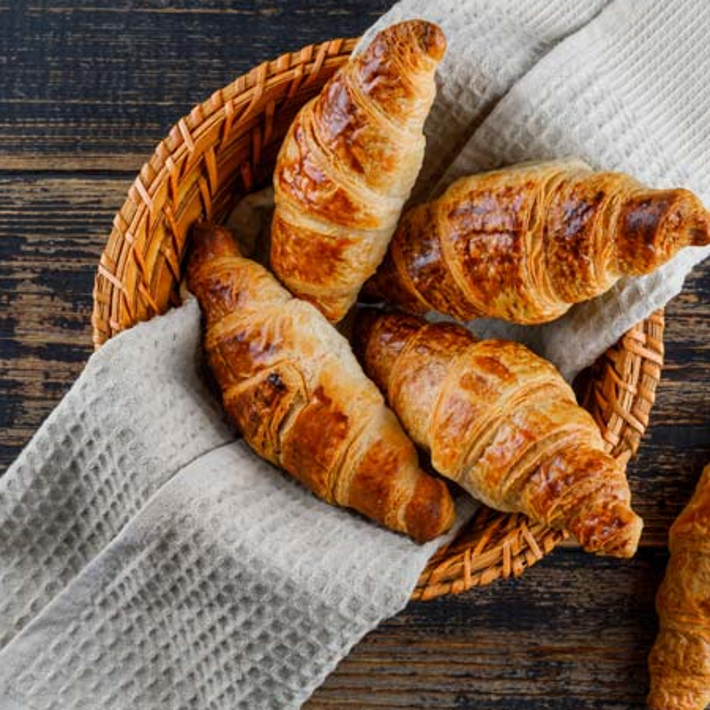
Operator: Along whichever side is longest, how long is the croissant at (534, 242)?
Robot: 0.135 meters.
Operator: camera to the croissant at (534, 242) distance pls
Robot: 0.582 meters, roughly.
Operator: gripper aperture needed for the croissant at (534, 242)?
Robot: roughly 0.061 meters
